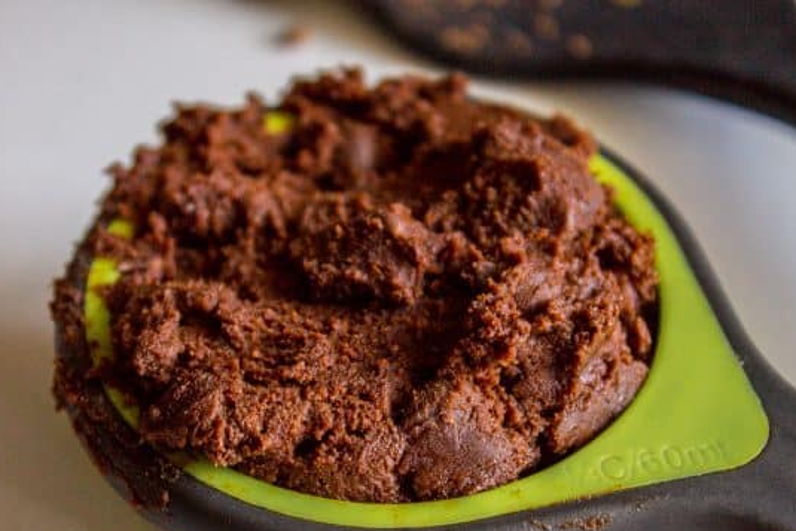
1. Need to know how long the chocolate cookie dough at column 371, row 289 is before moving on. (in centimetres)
6.0 cm
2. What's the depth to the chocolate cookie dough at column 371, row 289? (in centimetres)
15.1 cm
